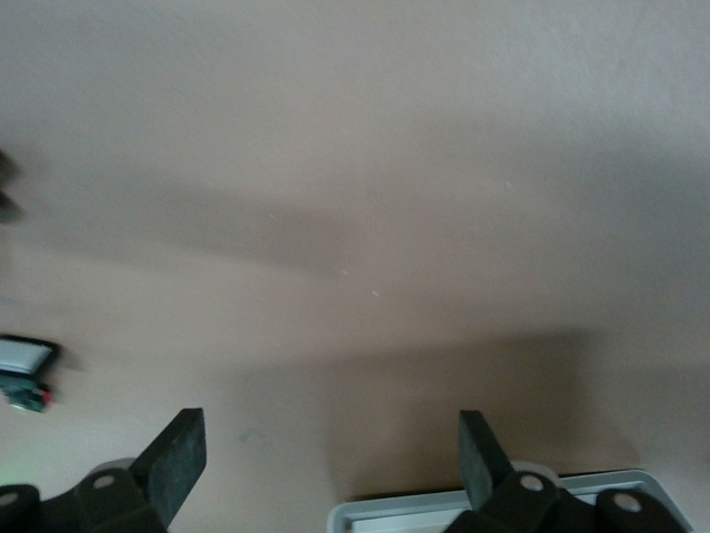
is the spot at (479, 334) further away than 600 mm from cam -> no
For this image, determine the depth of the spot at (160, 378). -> 332 mm
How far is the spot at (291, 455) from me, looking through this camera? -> 371 mm
